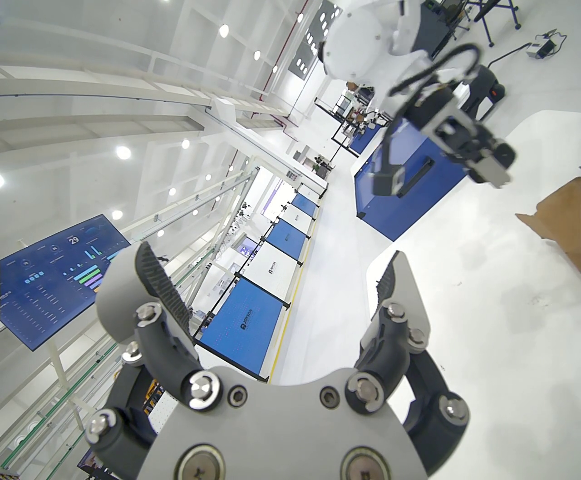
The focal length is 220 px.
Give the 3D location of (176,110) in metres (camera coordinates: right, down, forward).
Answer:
(-2.445, -3.107, 4.840)

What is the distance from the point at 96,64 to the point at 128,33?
77.2 centimetres

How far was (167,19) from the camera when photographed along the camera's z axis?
3.41m

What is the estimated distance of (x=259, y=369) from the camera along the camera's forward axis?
2964mm

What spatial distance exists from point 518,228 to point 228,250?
262.36 inches

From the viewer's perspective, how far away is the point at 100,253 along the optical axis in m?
2.70

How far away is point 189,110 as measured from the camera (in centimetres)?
514.4

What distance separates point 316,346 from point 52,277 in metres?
3.01

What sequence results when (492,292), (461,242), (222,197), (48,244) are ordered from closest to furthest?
1. (492,292)
2. (461,242)
3. (48,244)
4. (222,197)

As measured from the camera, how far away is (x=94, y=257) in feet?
8.63

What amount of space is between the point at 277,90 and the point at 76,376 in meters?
10.58

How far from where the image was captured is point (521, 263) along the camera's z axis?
31.5cm

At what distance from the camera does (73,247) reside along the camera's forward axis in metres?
2.50

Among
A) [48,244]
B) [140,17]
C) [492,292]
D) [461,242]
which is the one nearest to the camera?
[492,292]

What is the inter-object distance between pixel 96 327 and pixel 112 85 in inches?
232.08

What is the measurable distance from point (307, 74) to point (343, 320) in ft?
27.68

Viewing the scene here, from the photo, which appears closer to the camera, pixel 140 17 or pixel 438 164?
pixel 438 164

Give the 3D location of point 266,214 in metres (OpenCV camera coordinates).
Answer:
(-0.517, -1.009, 7.007)

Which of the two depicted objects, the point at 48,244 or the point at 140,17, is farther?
the point at 140,17

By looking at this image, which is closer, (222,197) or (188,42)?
(188,42)

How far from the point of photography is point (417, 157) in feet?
2.08

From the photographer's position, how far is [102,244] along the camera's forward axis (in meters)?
2.74

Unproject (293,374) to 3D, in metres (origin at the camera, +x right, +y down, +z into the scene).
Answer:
(0.116, 1.412, 2.356)
